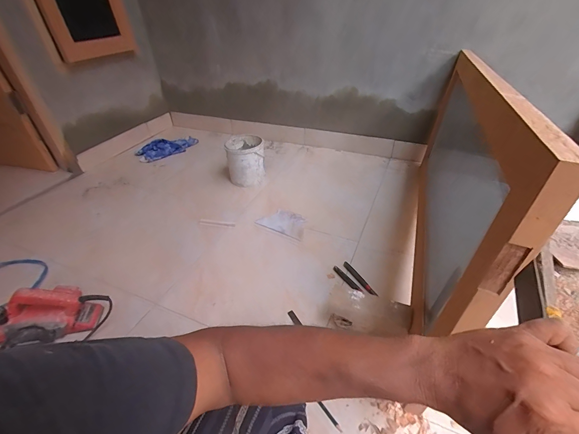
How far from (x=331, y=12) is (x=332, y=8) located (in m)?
0.016

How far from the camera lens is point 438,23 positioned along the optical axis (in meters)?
1.159

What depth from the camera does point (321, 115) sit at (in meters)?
1.580

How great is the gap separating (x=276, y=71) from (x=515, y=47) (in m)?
1.026

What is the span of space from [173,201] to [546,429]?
4.713ft

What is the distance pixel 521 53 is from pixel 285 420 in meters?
1.411

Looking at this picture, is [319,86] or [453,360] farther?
[319,86]

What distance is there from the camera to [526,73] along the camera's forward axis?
111.2 centimetres

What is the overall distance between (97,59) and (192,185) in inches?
35.09

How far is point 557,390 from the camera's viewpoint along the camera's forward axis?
0.210 m

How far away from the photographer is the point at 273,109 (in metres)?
1.698

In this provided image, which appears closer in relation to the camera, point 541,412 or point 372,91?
point 541,412

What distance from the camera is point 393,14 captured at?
3.913 ft

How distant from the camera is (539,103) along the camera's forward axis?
115.1 cm

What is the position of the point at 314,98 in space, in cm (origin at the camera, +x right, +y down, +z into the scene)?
(12.9, -62.2, 153.6)

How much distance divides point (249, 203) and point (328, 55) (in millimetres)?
804

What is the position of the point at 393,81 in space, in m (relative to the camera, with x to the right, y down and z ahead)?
(0.478, -0.627, 1.356)

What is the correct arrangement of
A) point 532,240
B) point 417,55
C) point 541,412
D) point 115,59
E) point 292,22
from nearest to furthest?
1. point 541,412
2. point 532,240
3. point 417,55
4. point 292,22
5. point 115,59

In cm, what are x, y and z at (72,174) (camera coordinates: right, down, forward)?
(-125.7, -24.5, 170.5)

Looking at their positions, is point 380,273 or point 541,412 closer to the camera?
point 541,412

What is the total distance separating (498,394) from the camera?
0.737ft

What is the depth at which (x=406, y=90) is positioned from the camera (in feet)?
4.439

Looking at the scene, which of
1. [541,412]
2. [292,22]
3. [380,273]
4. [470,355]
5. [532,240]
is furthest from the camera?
[292,22]
